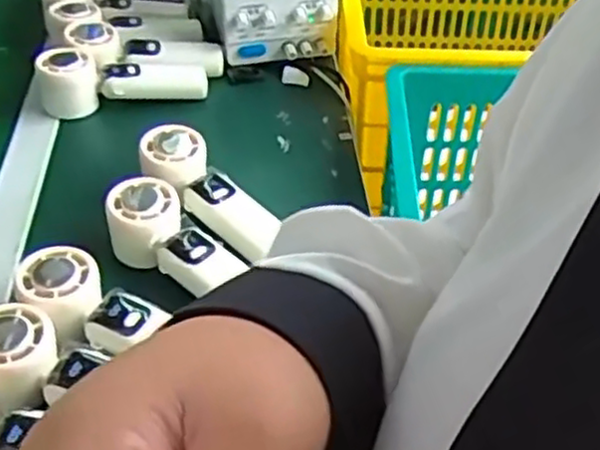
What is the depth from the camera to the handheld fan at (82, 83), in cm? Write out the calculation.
Edges: (38, 94), (205, 71)
Real size across the line of sight: about 17.7 cm
Apparent size = sqrt((205 - 38)^2 + (94 - 71)^2) = 169 px
Focal length: about 750 px
Distance from the camera = focal length * real size / apparent size = 750 * 17.7 / 169 = 78.6 cm
